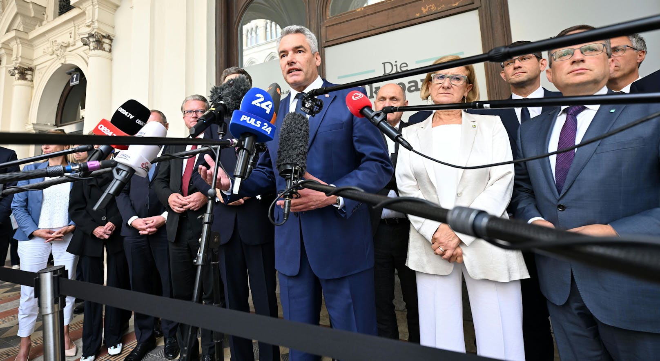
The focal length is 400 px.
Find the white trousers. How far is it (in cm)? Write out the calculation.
Location: (36, 264)
Edges: (26, 337), (54, 228)
Span in pixels = √((54 - 26)² + (337 - 228)²) = 113 px
Actual span ≈ 72.8 cm
Depth = focal length · actual span / span in pixels = 400 · 72.8 / 113 = 257.7 cm
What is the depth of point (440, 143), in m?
1.654
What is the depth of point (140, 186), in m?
2.489
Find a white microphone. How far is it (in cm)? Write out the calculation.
Location: (132, 163)
Edges: (96, 210), (161, 124)
Span in pixels = √((161 - 96)² + (210 - 124)²) = 108 px
Actual span ≈ 26.9 cm
Depth = focal length · actual span / span in pixels = 400 · 26.9 / 108 = 99.6 cm
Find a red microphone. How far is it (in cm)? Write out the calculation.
Location: (373, 116)
Edges: (347, 94), (412, 149)
Span in pixels = √((412 - 347)² + (149 - 94)²) = 85 px
Actual span ≈ 20.4 cm
Depth = focal length · actual span / span in pixels = 400 · 20.4 / 85 = 96.0 cm
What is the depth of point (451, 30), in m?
3.006
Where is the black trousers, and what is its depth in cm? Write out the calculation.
Location: (187, 278)
Edges: (182, 216), (203, 354)
Span in pixels = √((203 - 182)² + (354 - 216)²) = 140 px
Actual span ≈ 74.4 cm
Depth = focal length · actual span / span in pixels = 400 · 74.4 / 140 = 212.6 cm
